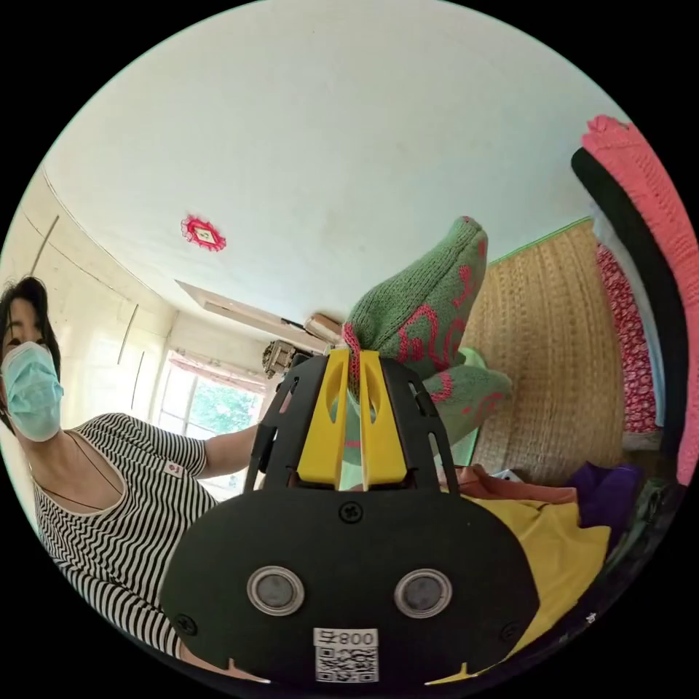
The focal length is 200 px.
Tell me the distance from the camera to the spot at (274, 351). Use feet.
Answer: The camera sees the spot at (274, 351) at a depth of 9.1 feet.
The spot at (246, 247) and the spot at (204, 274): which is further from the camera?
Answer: Comparing how far the spot at (246, 247) and the spot at (204, 274) are from the camera, the farther is the spot at (204, 274).
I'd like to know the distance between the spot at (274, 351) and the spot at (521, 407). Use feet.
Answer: The spot at (274, 351) and the spot at (521, 407) are 9.4 feet apart.
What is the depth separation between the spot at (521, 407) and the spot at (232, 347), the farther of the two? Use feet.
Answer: The extra depth of the spot at (232, 347) over the spot at (521, 407) is 9.3 feet.
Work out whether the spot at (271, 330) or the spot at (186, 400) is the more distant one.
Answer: In terms of distance to the camera, between the spot at (271, 330) and the spot at (186, 400) the larger belongs to the spot at (186, 400).
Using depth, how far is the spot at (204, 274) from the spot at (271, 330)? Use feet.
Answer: Taking depth into account, the spot at (204, 274) and the spot at (271, 330) are 4.6 feet apart.
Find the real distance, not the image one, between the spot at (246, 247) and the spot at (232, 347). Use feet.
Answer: The spot at (232, 347) lies at a distance from the spot at (246, 247) of about 9.5 feet.
